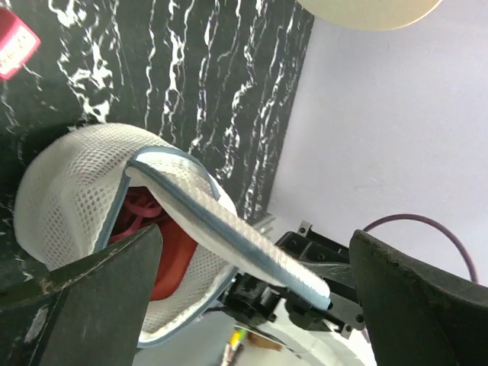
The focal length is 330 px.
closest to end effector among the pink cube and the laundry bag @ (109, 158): laundry bag
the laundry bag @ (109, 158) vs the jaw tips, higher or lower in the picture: higher
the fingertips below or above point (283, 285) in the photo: above
